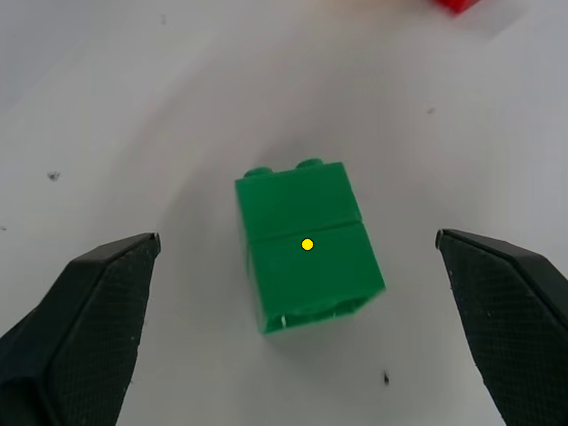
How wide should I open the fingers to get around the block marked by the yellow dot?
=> Approximately 3.3 cm.
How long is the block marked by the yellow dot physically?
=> Approximately 4.7 cm.
